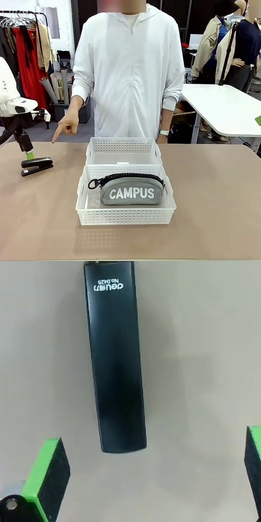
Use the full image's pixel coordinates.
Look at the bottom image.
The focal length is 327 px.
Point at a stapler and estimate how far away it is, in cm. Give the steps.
Location: (114, 353)
Opposite edges: (91, 357), (140, 354)
Apparent span = √((140 − 91)² + (357 − 354)²) = 49 px
Actual span ≈ 2.7 cm
Distance from the camera = focal length × actual span ÷ apparent span = 327 × 2.7 ÷ 49 = 18.0 cm
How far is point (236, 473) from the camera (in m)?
0.26
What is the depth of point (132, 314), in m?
0.18
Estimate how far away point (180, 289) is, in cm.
21.7
